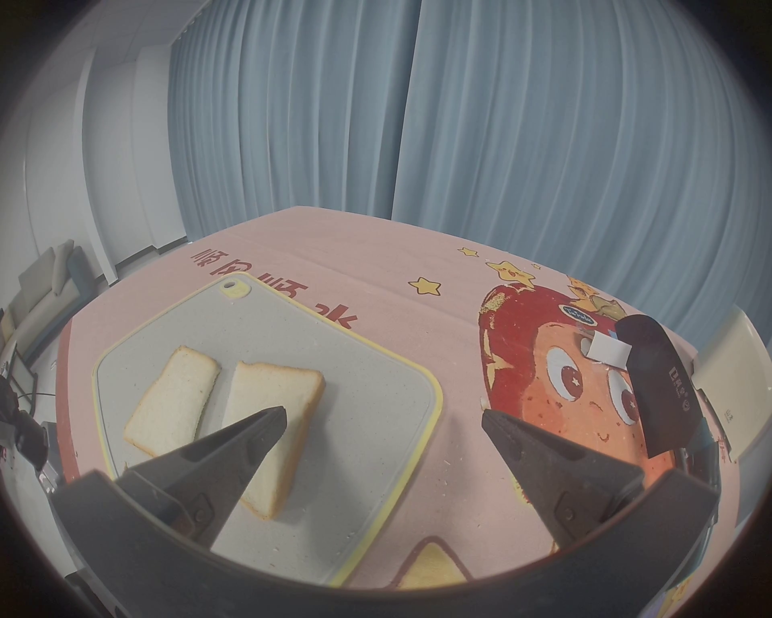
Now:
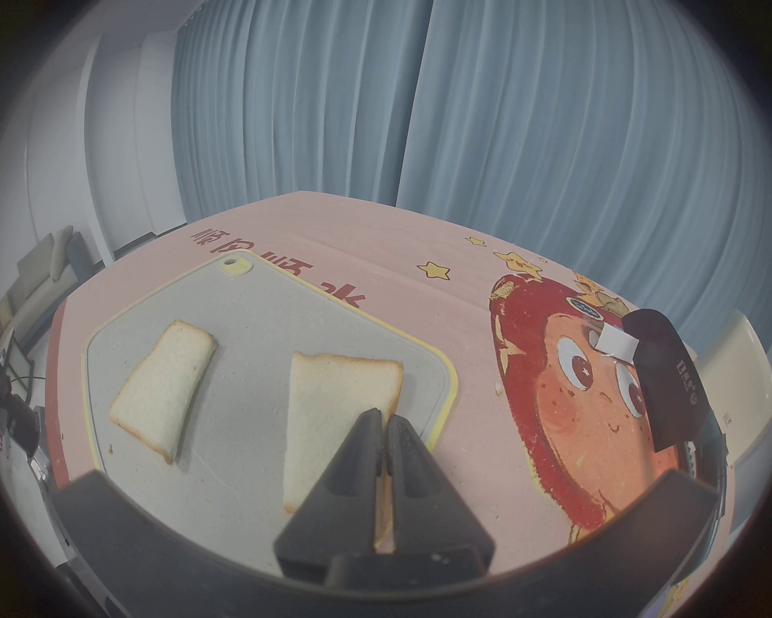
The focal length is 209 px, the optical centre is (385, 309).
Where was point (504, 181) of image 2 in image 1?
[498, 187]
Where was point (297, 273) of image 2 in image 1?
[292, 295]
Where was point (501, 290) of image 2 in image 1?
[491, 302]
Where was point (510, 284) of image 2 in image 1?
[501, 295]
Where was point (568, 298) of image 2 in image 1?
[561, 306]
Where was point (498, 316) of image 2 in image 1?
[487, 330]
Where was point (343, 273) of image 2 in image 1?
[336, 294]
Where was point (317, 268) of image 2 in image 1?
[312, 289]
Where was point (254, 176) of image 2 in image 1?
[252, 189]
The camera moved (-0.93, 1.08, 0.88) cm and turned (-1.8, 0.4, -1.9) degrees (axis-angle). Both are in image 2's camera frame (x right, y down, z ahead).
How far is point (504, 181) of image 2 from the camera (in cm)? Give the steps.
Match in image 1: (498, 187)
Lens distortion: too large to triangulate
Depth ≈ 65.8 cm
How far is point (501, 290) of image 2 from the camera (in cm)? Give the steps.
Match in image 1: (491, 302)
Lens distortion: too large to triangulate
Depth ≈ 21.5 cm
